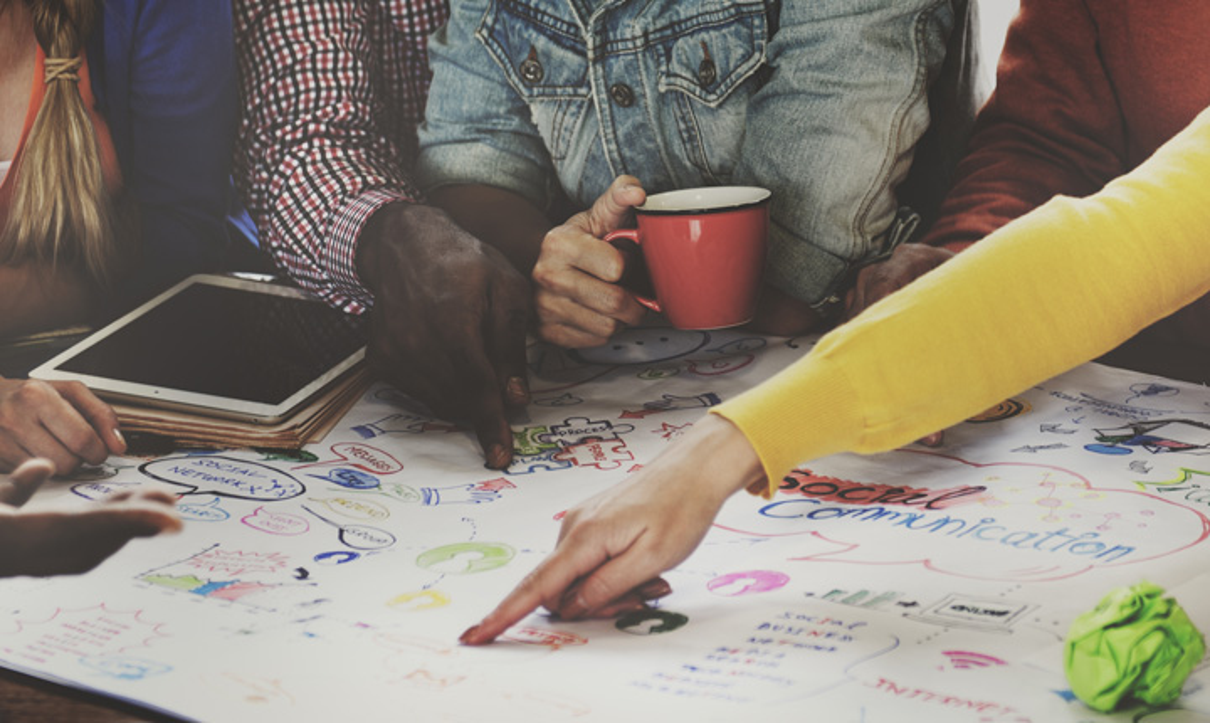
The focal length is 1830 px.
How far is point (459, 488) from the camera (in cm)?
108.6
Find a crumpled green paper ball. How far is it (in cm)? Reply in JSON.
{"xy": [1131, 649], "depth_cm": 82.7}
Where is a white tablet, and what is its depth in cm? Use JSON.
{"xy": [219, 350], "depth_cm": 124.6}
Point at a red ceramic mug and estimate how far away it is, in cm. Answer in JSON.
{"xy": [703, 253], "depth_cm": 115.2}
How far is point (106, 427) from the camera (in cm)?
116.5
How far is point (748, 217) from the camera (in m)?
1.155
